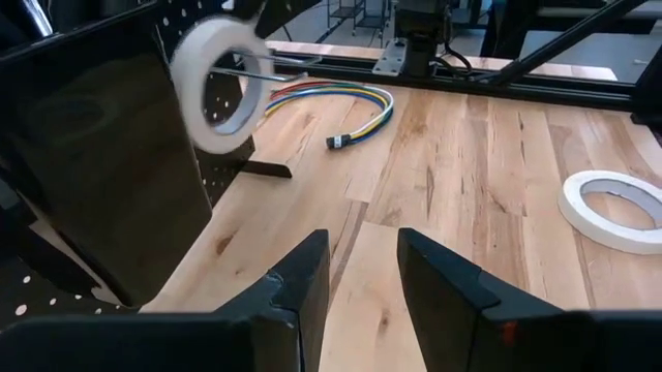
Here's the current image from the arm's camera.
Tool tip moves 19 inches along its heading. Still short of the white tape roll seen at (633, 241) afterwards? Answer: No.
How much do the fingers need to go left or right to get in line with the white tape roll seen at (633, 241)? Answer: Right 11.4 inches.
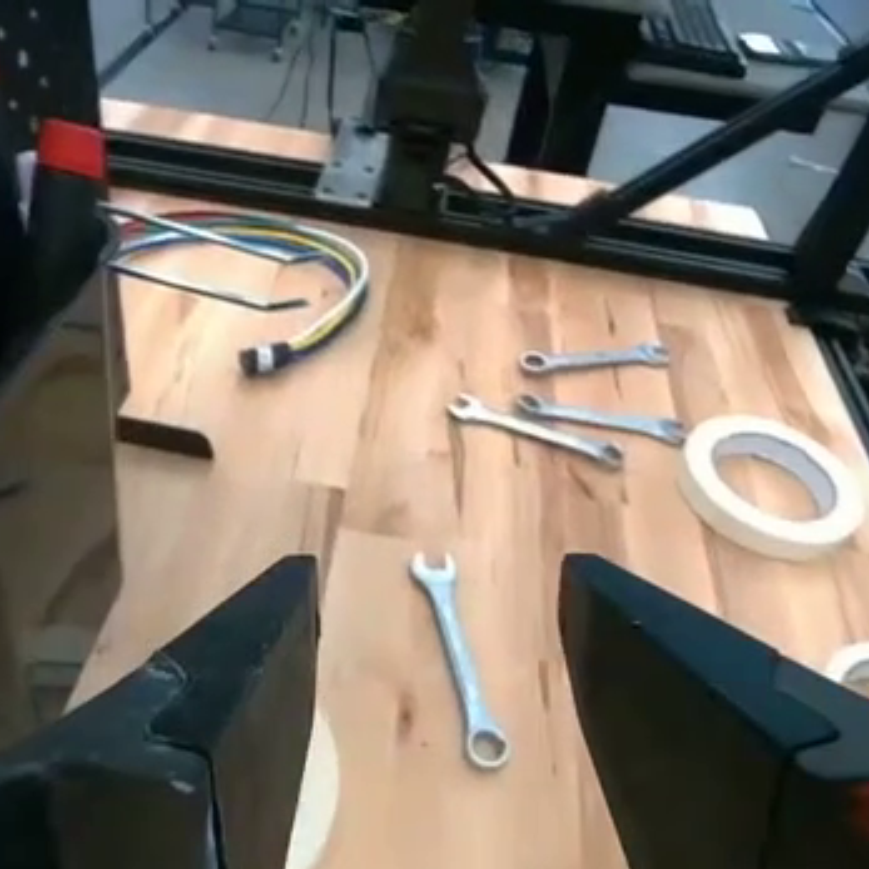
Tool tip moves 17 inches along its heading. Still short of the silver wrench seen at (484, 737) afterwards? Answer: No.
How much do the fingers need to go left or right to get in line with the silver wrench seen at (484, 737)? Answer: Right 1.7 inches.
